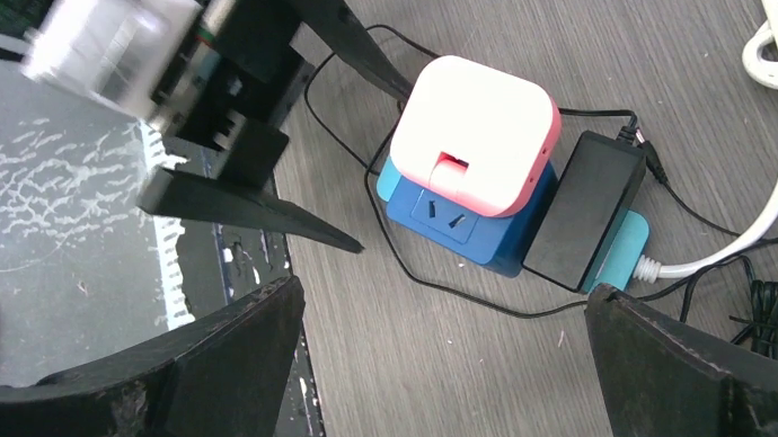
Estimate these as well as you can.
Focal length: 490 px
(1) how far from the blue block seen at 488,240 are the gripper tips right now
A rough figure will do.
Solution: 7 centimetres
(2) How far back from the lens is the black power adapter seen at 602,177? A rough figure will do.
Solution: 22 centimetres
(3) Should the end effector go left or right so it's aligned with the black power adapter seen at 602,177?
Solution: Right
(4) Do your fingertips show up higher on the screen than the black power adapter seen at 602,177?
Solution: No
